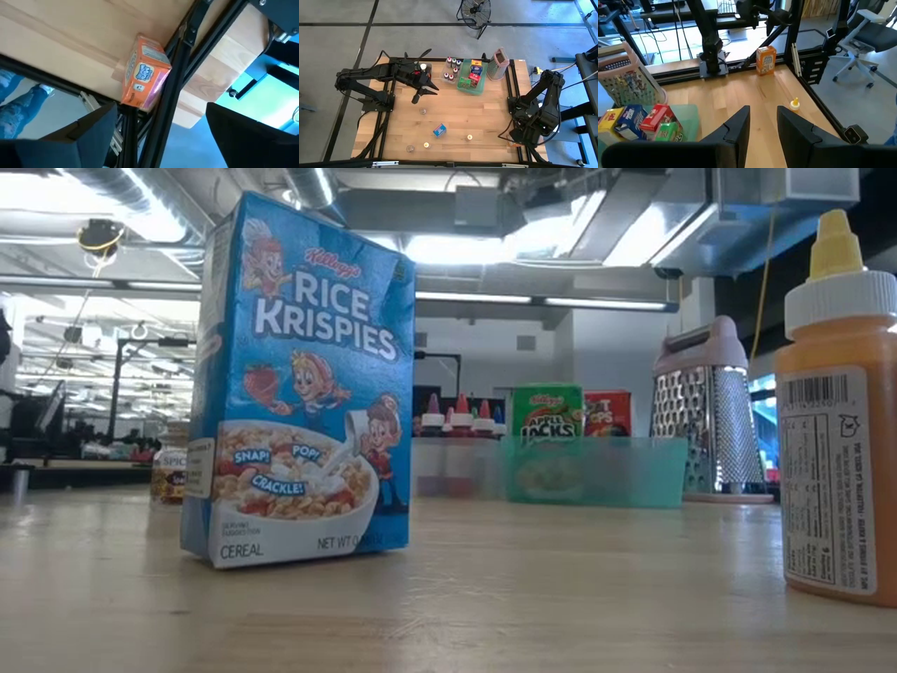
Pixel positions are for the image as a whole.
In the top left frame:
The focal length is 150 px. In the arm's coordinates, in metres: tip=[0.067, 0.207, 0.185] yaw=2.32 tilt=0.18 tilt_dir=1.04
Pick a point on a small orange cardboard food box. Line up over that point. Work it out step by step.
Small orange cardboard food box: pixel (143, 75)
Where the gripper would land: (154, 65)
Gap right in the image ≈ -0.013 m
Gap up in the image ≈ -0.010 m
Image right, in the arm's axes = (cos(yaw), sin(yaw)) = (cos(2.32), sin(2.32)) = (-0.681, 0.732)
Image up, in the arm's axes = (-sin(yaw), cos(yaw)) = (-0.732, -0.681)
Move = gap right × image right + gap up × image up = -0.013 × (-0.681, 0.732) + (-0.010) × (-0.732, -0.681) = (0.016, -0.003) m
Target = tip + move = (0.067, 0.207) + (0.016, -0.003) = (0.083, 0.204) m
Distance to move = √(0.016² + (-0.003)²) = 0.016 m
Already lined up (within 0.02 m)? 0.016 < 0.02, so yes
